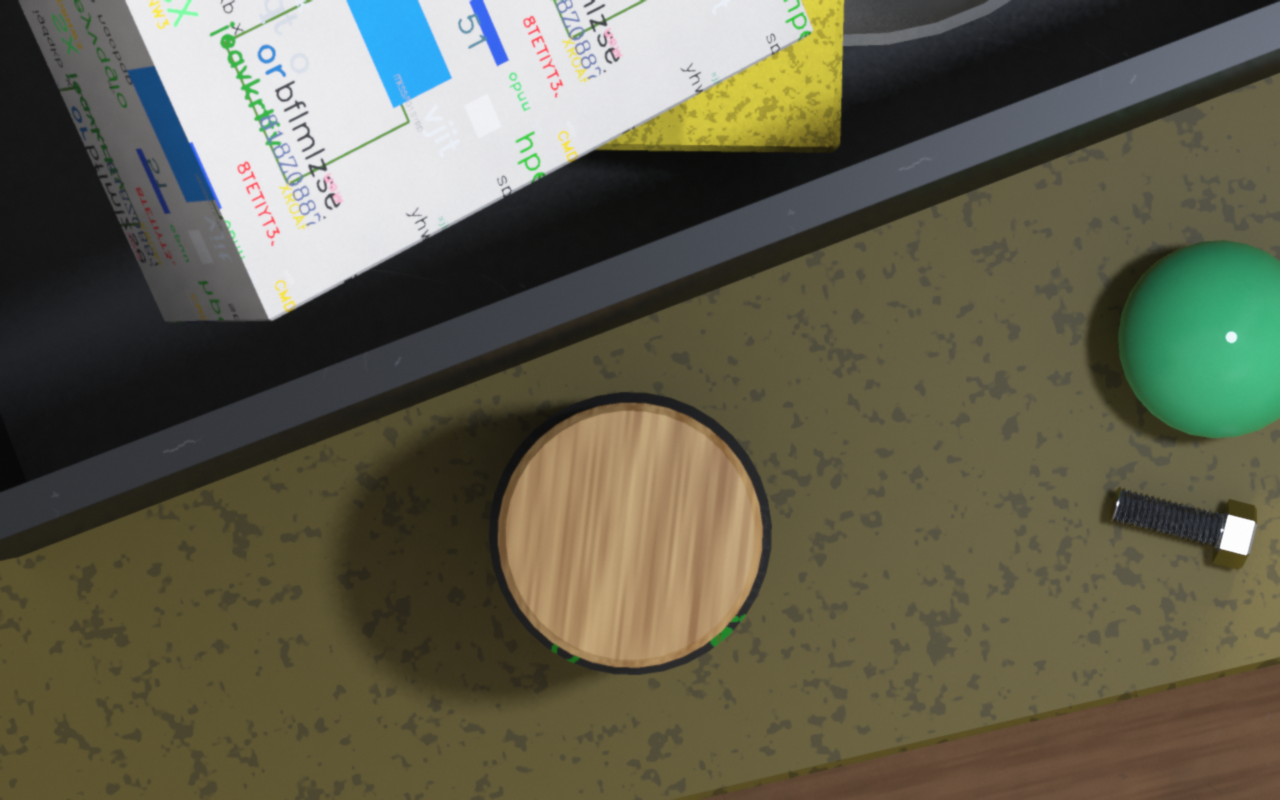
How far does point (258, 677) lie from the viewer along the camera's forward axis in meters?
1.213

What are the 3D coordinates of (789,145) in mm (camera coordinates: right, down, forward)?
(38, -65, 1133)

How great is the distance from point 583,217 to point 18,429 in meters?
0.164

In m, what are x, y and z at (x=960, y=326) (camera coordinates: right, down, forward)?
(0.087, -0.020, 1.214)

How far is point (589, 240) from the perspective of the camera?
1.211 m

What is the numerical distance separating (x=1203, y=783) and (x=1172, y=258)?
0.981 m

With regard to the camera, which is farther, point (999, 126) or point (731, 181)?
point (731, 181)

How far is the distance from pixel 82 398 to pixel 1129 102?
345 millimetres

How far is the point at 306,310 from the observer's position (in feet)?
3.973

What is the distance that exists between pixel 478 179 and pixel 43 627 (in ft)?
0.816

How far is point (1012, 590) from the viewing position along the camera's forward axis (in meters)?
1.213

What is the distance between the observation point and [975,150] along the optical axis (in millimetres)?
994

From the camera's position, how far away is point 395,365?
3.261ft

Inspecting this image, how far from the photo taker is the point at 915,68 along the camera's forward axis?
1.211 metres

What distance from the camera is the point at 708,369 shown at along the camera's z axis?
47.79 inches

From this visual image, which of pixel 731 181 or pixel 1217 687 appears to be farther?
pixel 1217 687

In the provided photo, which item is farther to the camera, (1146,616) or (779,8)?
(1146,616)
